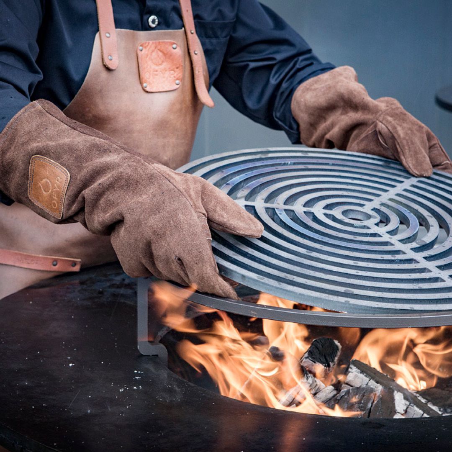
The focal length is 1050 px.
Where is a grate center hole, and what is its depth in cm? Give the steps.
Pixel: (356, 214)
Edges: (342, 212), (371, 217)
Span in the image = sqrt((371 - 342)**2 + (217 - 212)**2) = 29 px
Physical span ~ 4.3 cm
Distance from the camera = focal length * physical span / span in the image = 1050 * 4.3 / 29 = 155.7 cm
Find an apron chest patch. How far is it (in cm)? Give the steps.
Pixel: (160, 65)
Edges: (157, 40), (163, 91)
Span in the image = sqrt((163 - 157)**2 + (91 - 40)**2) = 51 px
Physical span ~ 8.4 cm
Distance from the camera = focal length * physical span / span in the image = 1050 * 8.4 / 51 = 172.9 cm
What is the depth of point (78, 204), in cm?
139.8
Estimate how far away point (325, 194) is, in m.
1.596
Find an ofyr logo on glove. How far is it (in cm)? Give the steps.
Pixel: (48, 185)
Edges: (40, 155), (56, 218)
Span in the image = sqrt((56 - 40)**2 + (218 - 155)**2) = 65 px
Physical span ~ 8.7 cm
Distance from the camera = focal length * physical span / span in the image = 1050 * 8.7 / 65 = 140.5 cm
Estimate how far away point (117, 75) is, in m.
1.697
